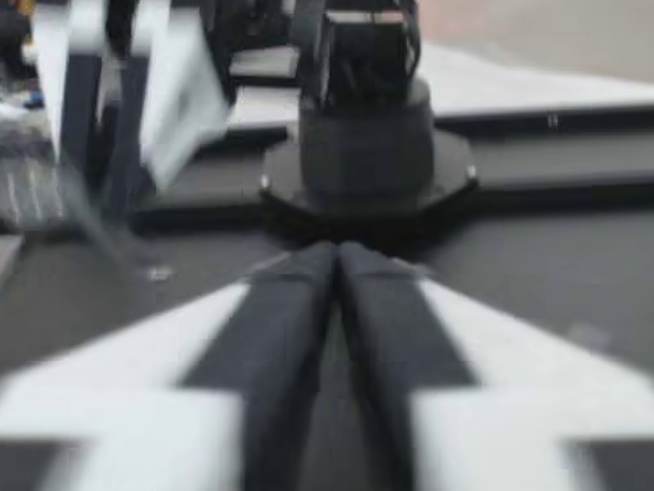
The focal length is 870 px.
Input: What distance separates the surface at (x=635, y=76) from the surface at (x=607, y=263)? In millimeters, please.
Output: 437 millimetres
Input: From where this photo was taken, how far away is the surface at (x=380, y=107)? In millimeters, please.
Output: 753 millimetres
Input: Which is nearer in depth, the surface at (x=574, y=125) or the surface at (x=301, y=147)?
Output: The surface at (x=301, y=147)
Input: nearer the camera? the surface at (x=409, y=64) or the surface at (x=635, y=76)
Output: The surface at (x=409, y=64)
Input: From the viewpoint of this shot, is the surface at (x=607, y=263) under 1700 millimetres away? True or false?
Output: True
